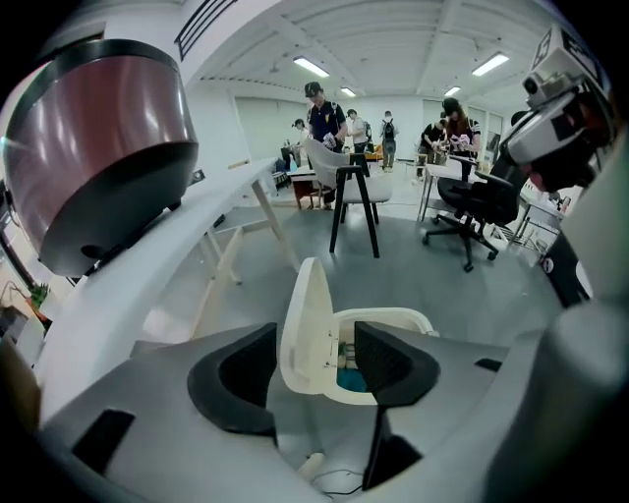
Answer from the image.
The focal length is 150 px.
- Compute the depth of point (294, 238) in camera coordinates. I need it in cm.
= 148.5
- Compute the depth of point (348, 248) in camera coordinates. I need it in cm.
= 122.0
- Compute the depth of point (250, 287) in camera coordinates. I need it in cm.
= 108.4
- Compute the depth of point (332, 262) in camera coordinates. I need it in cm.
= 112.8
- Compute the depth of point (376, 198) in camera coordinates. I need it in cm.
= 80.4
